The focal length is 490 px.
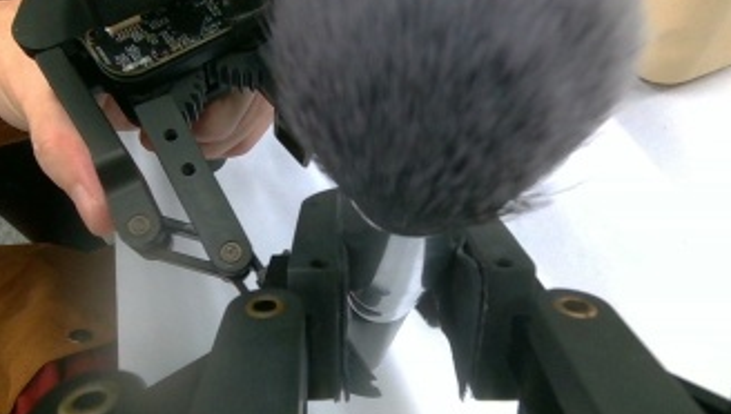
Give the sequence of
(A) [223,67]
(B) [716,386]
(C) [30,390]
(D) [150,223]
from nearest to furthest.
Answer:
1. (D) [150,223]
2. (A) [223,67]
3. (B) [716,386]
4. (C) [30,390]

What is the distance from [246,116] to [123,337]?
146mm

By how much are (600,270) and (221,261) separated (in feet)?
0.571

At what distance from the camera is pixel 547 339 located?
67 millimetres

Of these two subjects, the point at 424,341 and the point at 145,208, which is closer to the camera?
the point at 145,208

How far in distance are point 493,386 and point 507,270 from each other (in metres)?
0.021

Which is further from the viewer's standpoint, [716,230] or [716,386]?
[716,230]

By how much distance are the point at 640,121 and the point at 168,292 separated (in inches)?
10.24

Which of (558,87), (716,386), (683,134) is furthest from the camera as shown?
(683,134)

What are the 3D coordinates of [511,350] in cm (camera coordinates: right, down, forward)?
(2.3, 2.3, 7.8)

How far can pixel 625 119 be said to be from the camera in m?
0.254

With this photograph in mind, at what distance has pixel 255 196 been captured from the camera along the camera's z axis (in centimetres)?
27.0

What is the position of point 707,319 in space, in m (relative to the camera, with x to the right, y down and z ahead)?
(0.140, 0.046, 0.203)

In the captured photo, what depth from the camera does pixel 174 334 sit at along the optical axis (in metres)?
0.239

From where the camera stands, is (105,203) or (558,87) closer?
(558,87)

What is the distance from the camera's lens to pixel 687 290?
21.0 centimetres

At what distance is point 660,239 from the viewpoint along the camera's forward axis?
222 mm

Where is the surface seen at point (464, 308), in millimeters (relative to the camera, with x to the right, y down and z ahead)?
(17, 17, 84)

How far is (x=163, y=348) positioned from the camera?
23.6 centimetres

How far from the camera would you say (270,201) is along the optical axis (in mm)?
267

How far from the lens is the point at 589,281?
0.218 metres

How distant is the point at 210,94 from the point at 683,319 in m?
0.205

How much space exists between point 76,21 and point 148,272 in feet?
0.552
